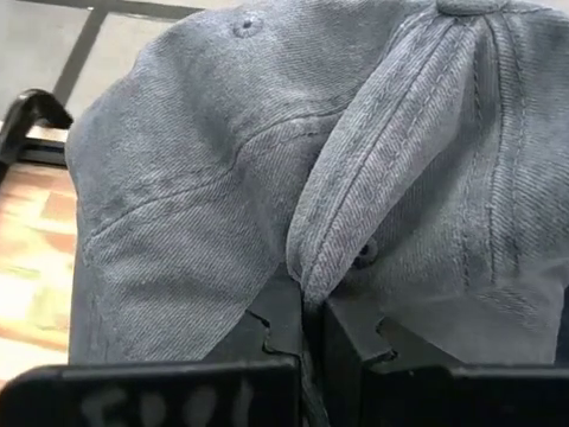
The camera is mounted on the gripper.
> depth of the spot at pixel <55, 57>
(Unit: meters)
Roughly 1.521 m.
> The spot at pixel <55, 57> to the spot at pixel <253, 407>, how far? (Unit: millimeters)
~1868 mm
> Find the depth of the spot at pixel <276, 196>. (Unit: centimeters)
Somewhere near 11.3 cm.
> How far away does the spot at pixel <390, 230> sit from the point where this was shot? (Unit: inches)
Looks like 4.2 in.
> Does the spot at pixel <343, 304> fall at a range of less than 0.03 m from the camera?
no
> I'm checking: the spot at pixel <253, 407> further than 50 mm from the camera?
no
